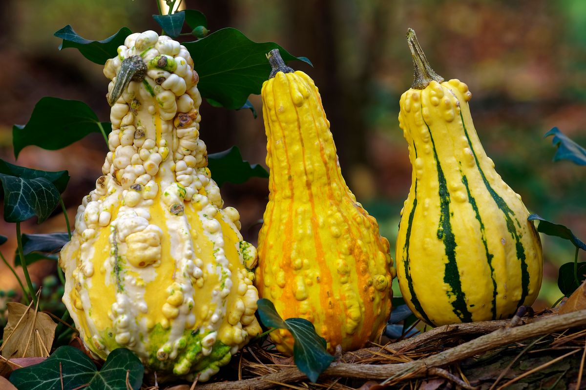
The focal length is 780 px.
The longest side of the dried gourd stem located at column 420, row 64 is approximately 31 mm.
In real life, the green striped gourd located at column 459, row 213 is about 150 mm long.
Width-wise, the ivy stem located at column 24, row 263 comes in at 3 mm.
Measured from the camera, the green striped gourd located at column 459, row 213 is 385 mm away.
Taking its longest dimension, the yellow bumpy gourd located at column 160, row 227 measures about 168 mm.
